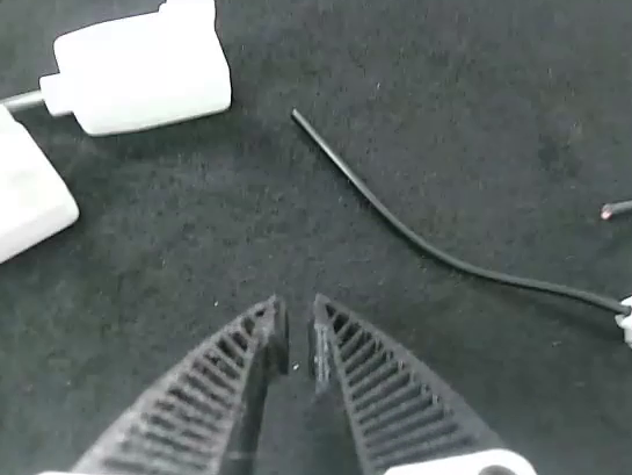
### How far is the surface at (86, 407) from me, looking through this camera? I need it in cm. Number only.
14.7

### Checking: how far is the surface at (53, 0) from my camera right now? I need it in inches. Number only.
7.3

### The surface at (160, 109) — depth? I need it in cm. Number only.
16.8

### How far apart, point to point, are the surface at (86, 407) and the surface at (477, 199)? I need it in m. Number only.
0.137

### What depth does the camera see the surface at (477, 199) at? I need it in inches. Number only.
7.1

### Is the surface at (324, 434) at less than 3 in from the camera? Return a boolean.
false

